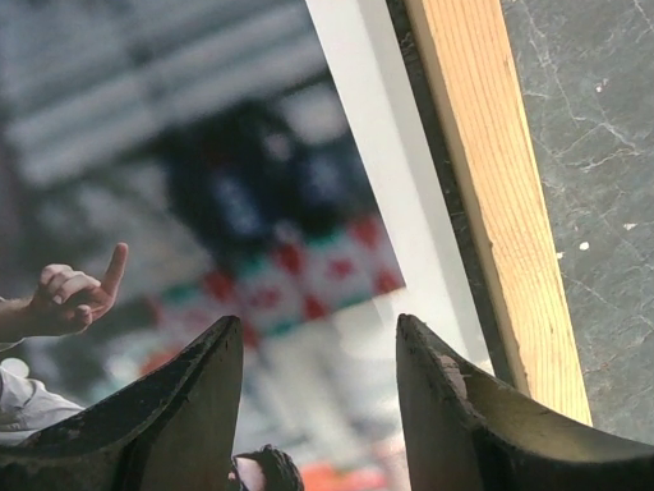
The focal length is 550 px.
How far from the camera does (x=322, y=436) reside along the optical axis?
17.6 cm

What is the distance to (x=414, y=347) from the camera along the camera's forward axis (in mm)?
117

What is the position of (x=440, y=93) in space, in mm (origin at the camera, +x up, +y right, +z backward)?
(35, 26, -127)

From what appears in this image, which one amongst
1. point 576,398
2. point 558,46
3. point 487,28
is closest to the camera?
point 487,28

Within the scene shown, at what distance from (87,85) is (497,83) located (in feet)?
0.307

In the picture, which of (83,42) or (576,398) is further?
(576,398)

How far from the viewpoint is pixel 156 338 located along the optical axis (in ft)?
0.515

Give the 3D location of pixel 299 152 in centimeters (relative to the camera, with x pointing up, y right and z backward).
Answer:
(2.3, -0.7, -13.8)

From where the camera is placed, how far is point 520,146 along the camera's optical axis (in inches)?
5.01

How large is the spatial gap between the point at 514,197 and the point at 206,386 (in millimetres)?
83

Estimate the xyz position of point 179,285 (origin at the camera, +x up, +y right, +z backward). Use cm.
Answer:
(-1.1, -4.0, -15.1)

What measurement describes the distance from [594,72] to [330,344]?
3.99 inches

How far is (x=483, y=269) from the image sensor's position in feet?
0.506

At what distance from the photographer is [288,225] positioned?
0.478 feet

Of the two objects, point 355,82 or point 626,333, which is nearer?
point 355,82

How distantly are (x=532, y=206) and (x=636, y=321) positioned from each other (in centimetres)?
6.9

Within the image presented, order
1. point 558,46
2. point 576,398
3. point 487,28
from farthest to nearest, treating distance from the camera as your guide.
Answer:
point 576,398
point 558,46
point 487,28

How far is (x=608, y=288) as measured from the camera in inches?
6.54

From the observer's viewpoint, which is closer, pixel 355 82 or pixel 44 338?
pixel 355 82

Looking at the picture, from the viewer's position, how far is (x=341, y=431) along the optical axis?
17.5 centimetres

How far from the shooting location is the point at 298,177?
5.52 inches

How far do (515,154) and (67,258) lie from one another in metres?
0.116

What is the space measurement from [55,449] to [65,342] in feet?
0.328
